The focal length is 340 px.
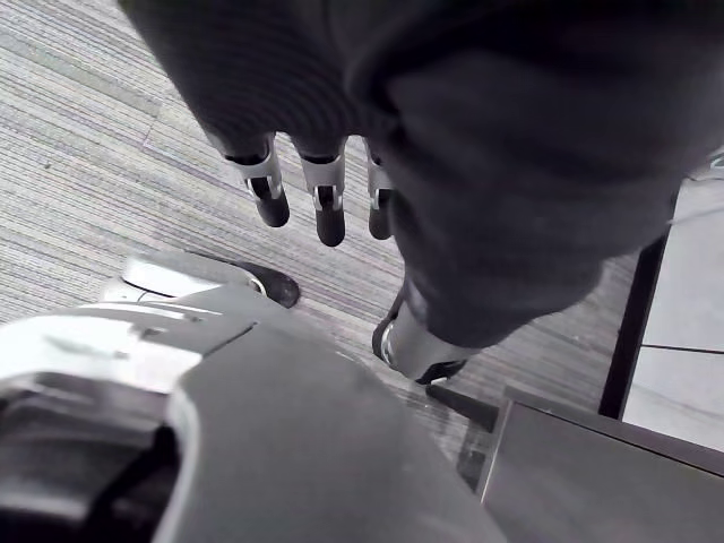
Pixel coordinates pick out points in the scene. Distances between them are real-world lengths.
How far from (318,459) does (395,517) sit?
0.022 metres

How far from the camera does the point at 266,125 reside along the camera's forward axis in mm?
105

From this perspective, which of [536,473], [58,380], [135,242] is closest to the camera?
[58,380]

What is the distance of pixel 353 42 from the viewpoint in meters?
0.055

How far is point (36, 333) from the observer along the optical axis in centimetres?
10.9

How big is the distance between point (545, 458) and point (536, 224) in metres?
0.376

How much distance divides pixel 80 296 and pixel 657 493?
0.694 metres

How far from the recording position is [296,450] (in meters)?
0.086

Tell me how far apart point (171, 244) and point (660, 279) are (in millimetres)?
948

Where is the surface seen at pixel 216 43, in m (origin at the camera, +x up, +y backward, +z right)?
(0.049, -0.069, -0.031)

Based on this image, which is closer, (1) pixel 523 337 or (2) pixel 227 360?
(2) pixel 227 360

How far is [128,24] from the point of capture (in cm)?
51.0

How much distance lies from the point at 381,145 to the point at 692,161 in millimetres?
72

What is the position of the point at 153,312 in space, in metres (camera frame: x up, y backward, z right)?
(-0.011, -0.151, -0.095)

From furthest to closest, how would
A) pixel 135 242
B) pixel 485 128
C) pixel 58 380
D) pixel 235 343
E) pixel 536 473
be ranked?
pixel 135 242 > pixel 536 473 > pixel 235 343 > pixel 58 380 > pixel 485 128

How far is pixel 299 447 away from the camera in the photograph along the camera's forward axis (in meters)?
0.087

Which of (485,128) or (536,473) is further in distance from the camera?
(536,473)

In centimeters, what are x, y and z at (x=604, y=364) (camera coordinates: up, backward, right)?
(-16.4, -72.6, 49.4)

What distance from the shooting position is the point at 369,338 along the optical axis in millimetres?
593

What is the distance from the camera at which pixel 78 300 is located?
49.1 cm

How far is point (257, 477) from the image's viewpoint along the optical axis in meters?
0.075

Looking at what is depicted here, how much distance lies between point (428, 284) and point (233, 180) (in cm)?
50.8
